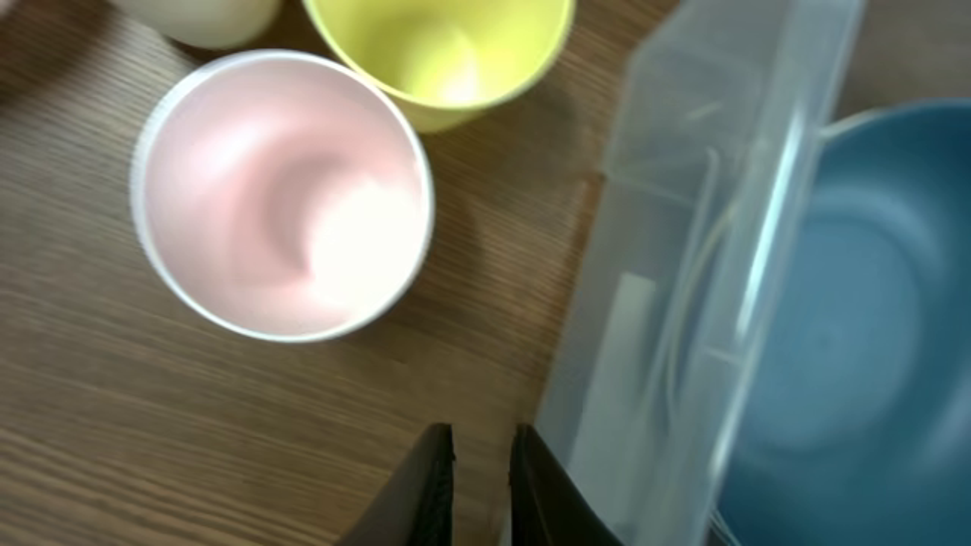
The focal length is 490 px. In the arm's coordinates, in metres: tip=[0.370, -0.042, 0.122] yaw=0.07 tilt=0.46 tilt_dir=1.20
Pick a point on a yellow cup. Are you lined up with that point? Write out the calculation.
Yellow cup: at (452, 53)
Going straight down, the gripper lands at: (424, 333)
Gap right in the image ≈ 0.012 m
Gap up in the image ≈ 0.125 m
Image right, in the arm's axes = (cos(yaw), sin(yaw)) = (cos(0.07), sin(0.07)) = (0.998, 0.070)
Image up, in the arm's axes = (-sin(yaw), cos(yaw)) = (-0.070, 0.998)
Move = gap right × image right + gap up × image up = 0.012 × (0.998, 0.070) + 0.125 × (-0.070, 0.998) = (0.003, 0.126) m
Target = tip + move = (0.370, -0.042) + (0.003, 0.126) = (0.373, 0.084) m
Distance to move = √(0.003² + 0.126²) = 0.126 m
Lined up (within 0.02 m)? 0.126 ≥ 0.02, so no
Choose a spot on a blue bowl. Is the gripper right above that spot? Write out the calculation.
Blue bowl: at (851, 464)
Going straight down, the gripper lands at: (424, 333)
Gap right in the image ≈ 0.199 m
Gap up in the image ≈ -0.062 m
Image right, in the arm's axes = (cos(yaw), sin(yaw)) = (cos(0.07), sin(0.07)) = (0.998, 0.070)
Image up, in the arm's axes = (-sin(yaw), cos(yaw)) = (-0.070, 0.998)
Move = gap right × image right + gap up × image up = 0.199 × (0.998, 0.070) + (-0.062) × (-0.070, 0.998) = (0.203, -0.048) m
Target = tip + move = (0.370, -0.042) + (0.203, -0.048) = (0.573, -0.090) m
Distance to move = √(0.203² + (-0.048)²) = 0.209 m
Lined up (within 0.02 m)? 0.209 ≥ 0.02, so no
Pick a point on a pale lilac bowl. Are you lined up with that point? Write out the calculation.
Pale lilac bowl: at (284, 194)
Going straight down, the gripper lands at: (424, 333)
Gap right in the image ≈ -0.059 m
Gap up in the image ≈ 0.060 m
Image right, in the arm's axes = (cos(yaw), sin(yaw)) = (cos(0.07), sin(0.07)) = (0.998, 0.070)
Image up, in the arm's axes = (-sin(yaw), cos(yaw)) = (-0.070, 0.998)
Move = gap right × image right + gap up × image up = -0.059 × (0.998, 0.070) + 0.060 × (-0.070, 0.998) = (-0.063, 0.056) m
Target = tip + move = (0.370, -0.042) + (-0.063, 0.056) = (0.307, 0.014) m
Distance to move = √((-0.063)² + 0.056²) = 0.084 m
Lined up (within 0.02 m)? 0.084 ≥ 0.02, so no
